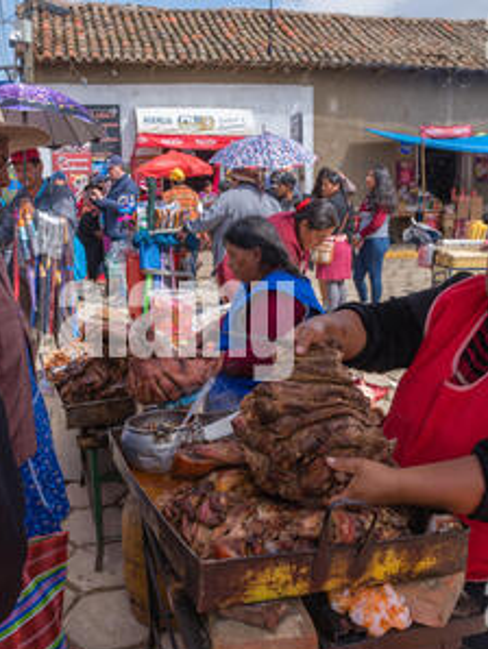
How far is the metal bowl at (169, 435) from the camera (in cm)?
205.9
